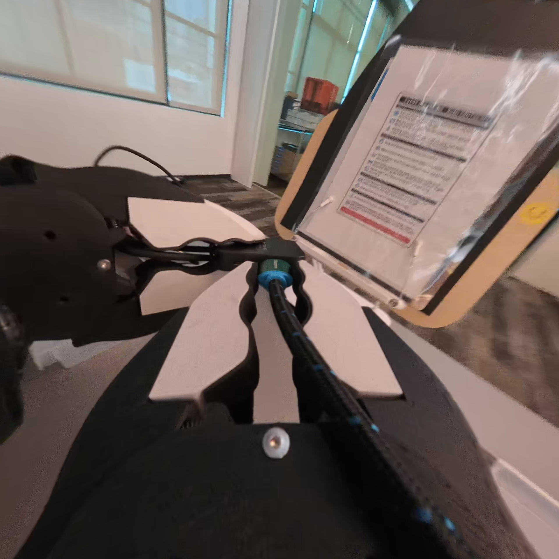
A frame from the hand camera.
<question>Not the pixel distance, the real one: how far is the point at <12, 53> from the point at <285, 80>?</question>
<answer>around 2.50m</answer>
<question>distance from camera to the point at <285, 80>?</question>
<answer>around 2.93m</answer>
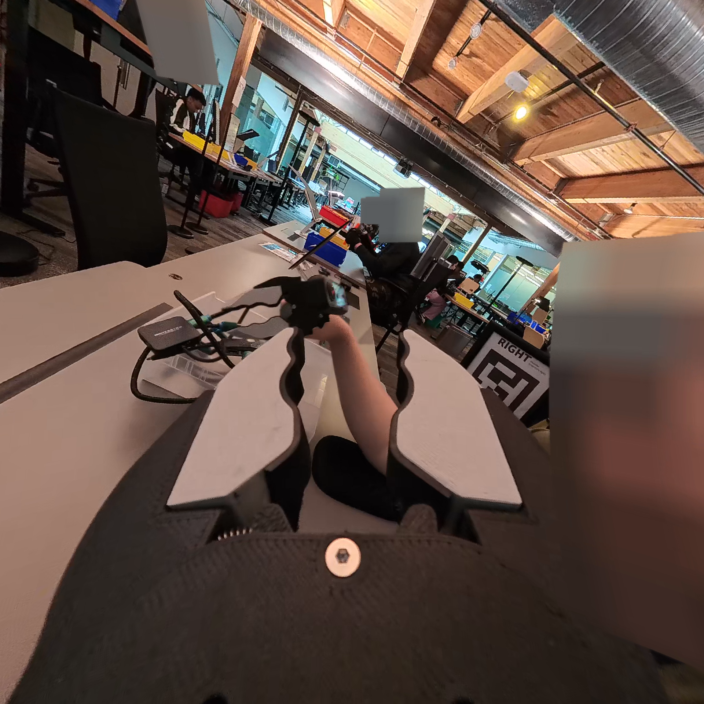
<question>Not the pixel distance, the real one: how far is the point at <271, 9> from the point at <703, 131>?</question>
<answer>around 5.65m</answer>
<question>distance from camera to the point at <2, 316>?</question>
<answer>around 0.43m</answer>
